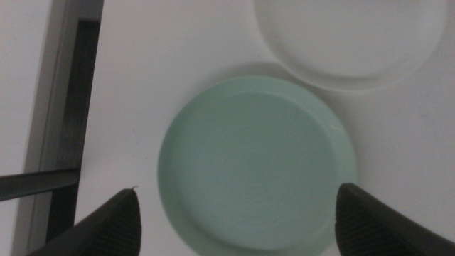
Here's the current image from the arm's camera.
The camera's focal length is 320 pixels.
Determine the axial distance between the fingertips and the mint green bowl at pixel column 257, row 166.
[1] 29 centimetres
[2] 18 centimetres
[2]
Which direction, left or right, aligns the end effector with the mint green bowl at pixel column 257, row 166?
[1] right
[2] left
[1]
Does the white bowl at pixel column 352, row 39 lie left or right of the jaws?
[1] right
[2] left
[1]
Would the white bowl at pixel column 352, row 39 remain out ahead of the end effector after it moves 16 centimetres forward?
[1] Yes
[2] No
[1]
